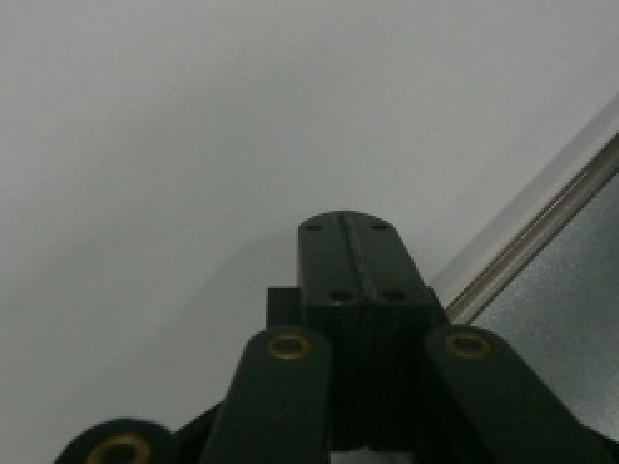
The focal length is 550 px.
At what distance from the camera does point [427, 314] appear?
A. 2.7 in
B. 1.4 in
A. 2.7 in

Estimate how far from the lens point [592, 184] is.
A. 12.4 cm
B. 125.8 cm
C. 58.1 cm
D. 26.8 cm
A. 12.4 cm

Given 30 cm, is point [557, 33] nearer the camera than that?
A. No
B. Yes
B. Yes

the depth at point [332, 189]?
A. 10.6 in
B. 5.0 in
B. 5.0 in

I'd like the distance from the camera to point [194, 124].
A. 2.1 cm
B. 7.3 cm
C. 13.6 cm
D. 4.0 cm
C. 13.6 cm

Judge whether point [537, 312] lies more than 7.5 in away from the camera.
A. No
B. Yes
A. No

